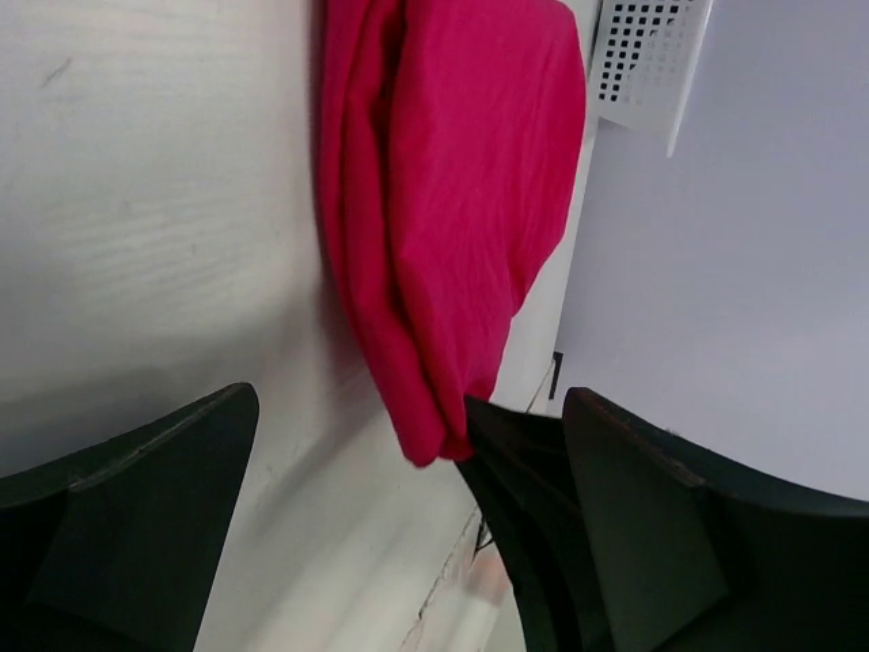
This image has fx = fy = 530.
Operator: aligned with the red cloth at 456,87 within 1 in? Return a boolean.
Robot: False
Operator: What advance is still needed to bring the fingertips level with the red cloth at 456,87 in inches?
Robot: 4.5 in.
